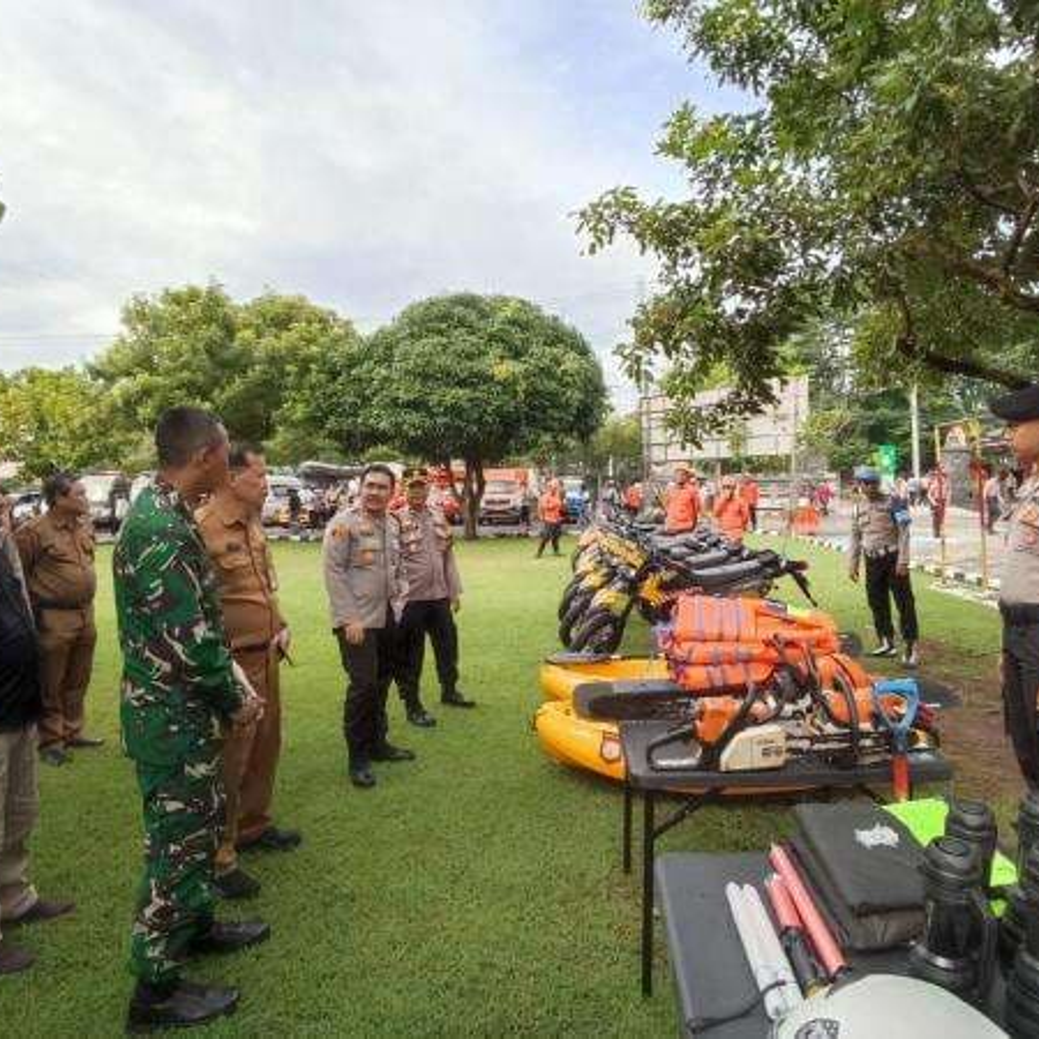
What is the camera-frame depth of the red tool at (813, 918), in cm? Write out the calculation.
Edge pixels: (773, 844), (840, 976)
Physical size across the line of sight: about 29.5 cm
Apparent size = sqrt((840 - 773)^2 + (976 - 844)^2) = 148 px
Focal length: about 820 px
Distance from the camera = focal length * physical size / apparent size = 820 * 29.5 / 148 = 163.4 cm
